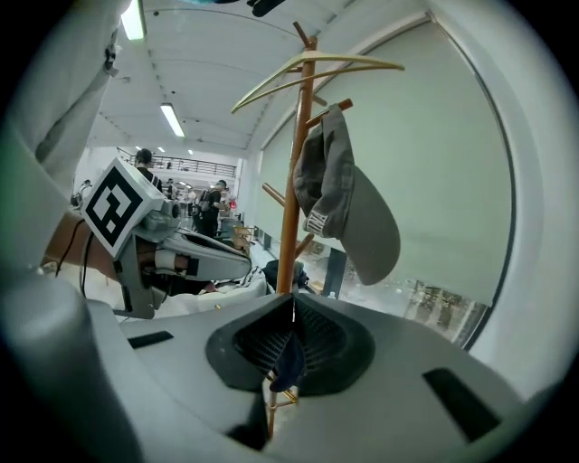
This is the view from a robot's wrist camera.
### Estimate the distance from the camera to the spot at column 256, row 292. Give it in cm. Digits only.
117.7

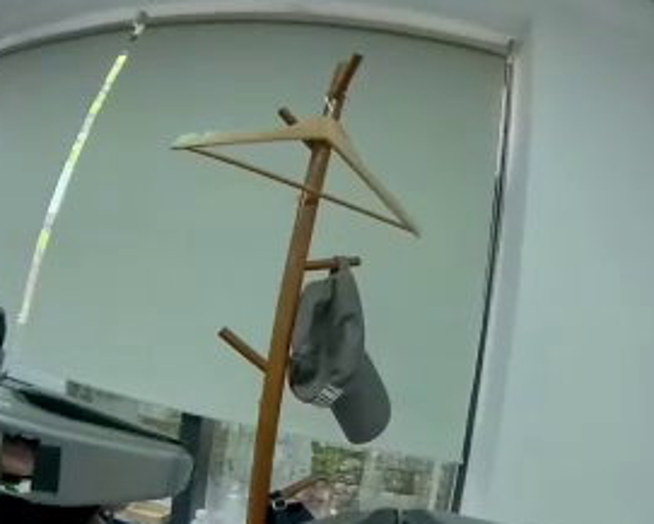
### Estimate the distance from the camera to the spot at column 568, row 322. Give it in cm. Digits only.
84.9

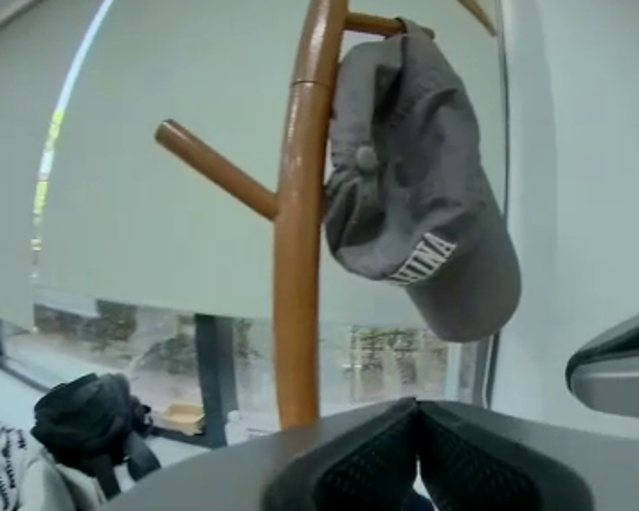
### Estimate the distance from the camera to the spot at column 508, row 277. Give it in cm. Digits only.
18.9

